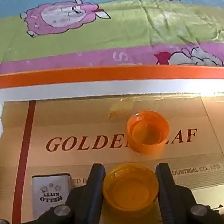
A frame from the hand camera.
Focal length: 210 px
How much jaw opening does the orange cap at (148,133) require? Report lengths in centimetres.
I'd say 2.9 cm.
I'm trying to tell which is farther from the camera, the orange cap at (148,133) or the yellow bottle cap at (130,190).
The orange cap is farther.
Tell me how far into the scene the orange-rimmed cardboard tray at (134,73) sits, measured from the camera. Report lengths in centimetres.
Depth: 16.1 cm.
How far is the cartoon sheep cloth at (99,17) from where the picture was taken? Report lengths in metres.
0.263 m from the camera.
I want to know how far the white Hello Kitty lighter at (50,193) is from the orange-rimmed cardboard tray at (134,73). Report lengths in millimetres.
Roughly 104 mm.
